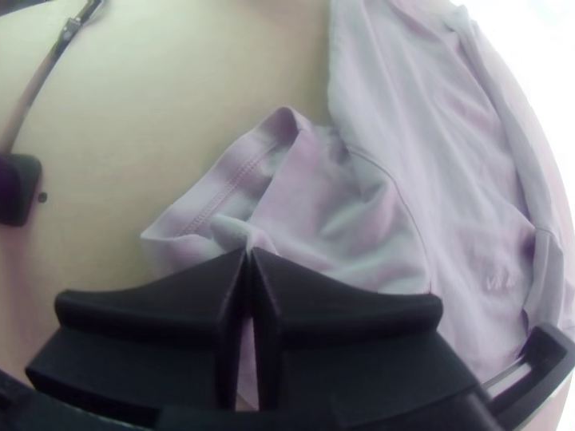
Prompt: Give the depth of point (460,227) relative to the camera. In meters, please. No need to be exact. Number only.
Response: 0.17

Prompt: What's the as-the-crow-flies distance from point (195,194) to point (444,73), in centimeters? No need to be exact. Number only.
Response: 29

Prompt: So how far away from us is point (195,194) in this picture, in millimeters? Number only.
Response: 132

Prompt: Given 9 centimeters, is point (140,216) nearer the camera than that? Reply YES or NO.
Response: NO

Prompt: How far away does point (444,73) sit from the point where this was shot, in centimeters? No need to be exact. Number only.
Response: 24

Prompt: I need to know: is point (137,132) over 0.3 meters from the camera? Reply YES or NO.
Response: NO

